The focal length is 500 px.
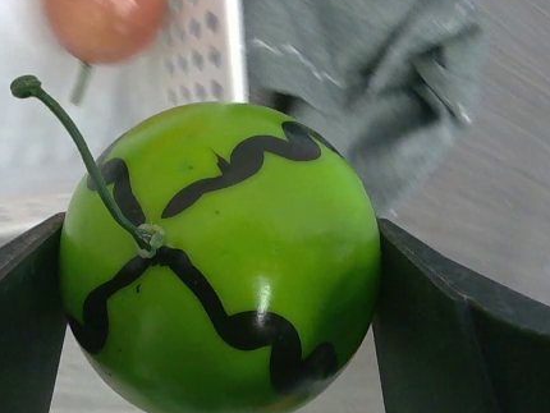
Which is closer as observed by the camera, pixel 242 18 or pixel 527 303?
pixel 527 303

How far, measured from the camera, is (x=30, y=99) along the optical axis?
0.766 ft

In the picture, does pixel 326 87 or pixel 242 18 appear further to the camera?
pixel 326 87

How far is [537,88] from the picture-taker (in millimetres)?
471

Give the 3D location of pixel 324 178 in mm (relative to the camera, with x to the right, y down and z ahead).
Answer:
(11, -7, 116)

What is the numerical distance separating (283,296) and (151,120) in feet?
0.179

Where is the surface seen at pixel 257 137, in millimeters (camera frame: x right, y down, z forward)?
(-4, -16, 116)

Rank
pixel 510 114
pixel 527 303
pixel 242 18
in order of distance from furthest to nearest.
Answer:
pixel 510 114
pixel 242 18
pixel 527 303

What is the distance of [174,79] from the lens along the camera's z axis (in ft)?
0.819

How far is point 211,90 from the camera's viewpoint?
22.2 centimetres

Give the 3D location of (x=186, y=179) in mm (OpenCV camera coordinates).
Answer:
(-19, -6, 107)

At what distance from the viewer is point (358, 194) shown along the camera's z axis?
122mm

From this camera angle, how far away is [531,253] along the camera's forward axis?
49.9 centimetres

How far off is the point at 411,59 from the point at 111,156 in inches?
10.58

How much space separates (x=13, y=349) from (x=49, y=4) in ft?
0.535

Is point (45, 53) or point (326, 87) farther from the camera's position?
point (326, 87)

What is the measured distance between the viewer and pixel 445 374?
9.5 centimetres

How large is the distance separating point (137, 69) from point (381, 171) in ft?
0.532

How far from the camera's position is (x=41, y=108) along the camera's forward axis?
0.237 m

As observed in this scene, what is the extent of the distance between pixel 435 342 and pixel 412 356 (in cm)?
1.3

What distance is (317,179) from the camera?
11.5cm

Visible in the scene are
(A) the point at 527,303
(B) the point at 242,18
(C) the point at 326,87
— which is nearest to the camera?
(A) the point at 527,303
